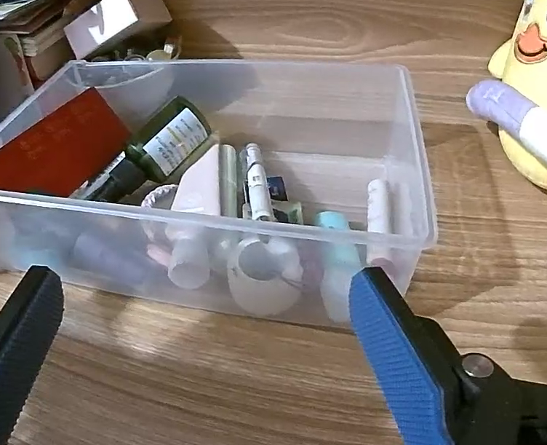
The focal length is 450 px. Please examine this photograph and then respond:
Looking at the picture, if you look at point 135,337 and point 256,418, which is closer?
point 256,418

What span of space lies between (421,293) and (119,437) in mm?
174

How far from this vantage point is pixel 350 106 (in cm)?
30.5

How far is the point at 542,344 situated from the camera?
208 mm

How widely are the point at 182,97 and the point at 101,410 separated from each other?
0.226 m

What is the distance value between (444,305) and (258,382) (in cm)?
10.9

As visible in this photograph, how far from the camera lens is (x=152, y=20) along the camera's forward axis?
347 millimetres

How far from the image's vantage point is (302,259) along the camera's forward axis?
0.193 meters

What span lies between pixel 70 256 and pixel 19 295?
14.5 centimetres

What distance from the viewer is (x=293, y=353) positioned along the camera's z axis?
0.729ft

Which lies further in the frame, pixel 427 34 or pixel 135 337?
pixel 427 34

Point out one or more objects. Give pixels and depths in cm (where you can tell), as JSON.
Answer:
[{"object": "red card", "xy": [52, 156], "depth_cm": 27.3}, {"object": "dark green bottle", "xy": [165, 138], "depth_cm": 28.7}, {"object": "clear plastic bin", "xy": [412, 140]}]

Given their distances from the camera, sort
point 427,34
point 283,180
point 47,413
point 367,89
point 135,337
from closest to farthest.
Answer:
point 47,413, point 135,337, point 367,89, point 283,180, point 427,34

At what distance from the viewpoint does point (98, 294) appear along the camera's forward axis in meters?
0.251

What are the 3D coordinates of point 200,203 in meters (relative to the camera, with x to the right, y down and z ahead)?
(-0.045, -0.011, 0.272)

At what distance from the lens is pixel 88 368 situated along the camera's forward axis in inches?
8.45

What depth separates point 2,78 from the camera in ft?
1.036

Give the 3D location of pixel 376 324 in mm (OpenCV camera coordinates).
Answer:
(25, 25, 106)
